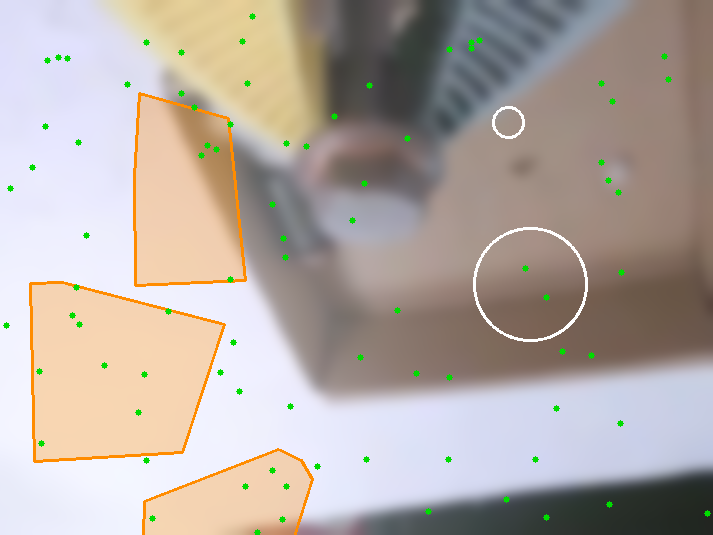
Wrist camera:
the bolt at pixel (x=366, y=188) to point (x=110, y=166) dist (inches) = 9.7
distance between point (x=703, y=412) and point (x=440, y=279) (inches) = 5.8
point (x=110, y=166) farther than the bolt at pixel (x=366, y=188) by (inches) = 8.7
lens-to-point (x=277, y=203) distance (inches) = 11.7
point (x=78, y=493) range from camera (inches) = 21.0
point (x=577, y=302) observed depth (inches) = 12.9
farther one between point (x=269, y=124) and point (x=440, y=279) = point (x=440, y=279)
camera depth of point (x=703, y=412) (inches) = 14.9
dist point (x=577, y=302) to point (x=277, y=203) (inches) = 5.1
